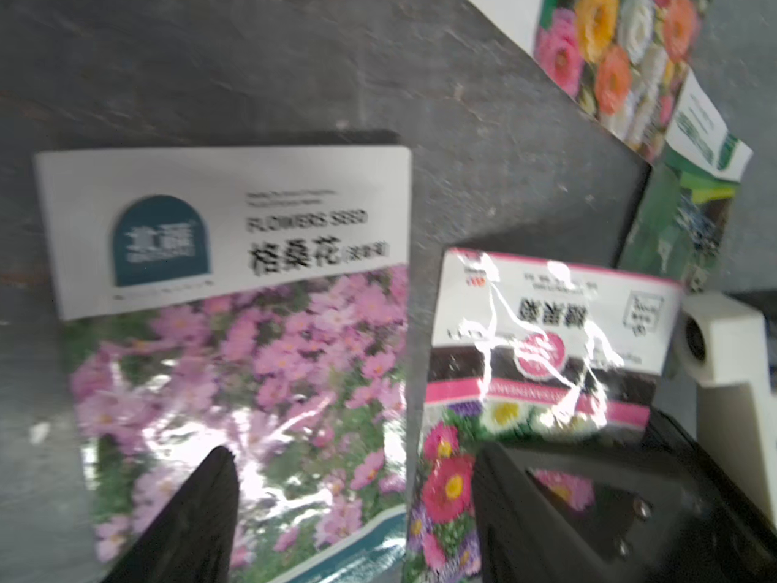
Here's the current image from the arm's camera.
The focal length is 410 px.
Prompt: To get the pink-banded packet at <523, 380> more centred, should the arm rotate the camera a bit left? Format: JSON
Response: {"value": "no"}

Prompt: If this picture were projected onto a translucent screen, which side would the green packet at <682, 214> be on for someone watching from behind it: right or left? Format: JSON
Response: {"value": "left"}

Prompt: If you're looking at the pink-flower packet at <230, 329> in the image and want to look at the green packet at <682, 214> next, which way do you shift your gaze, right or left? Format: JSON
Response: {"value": "right"}

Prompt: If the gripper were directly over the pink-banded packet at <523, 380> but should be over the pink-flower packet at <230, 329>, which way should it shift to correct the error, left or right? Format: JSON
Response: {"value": "left"}

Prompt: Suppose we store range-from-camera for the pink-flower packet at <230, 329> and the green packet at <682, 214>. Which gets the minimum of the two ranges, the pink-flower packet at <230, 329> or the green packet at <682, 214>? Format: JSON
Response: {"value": "the pink-flower packet"}

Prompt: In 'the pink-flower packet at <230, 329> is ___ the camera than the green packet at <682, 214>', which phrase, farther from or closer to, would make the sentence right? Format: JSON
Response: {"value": "closer to"}

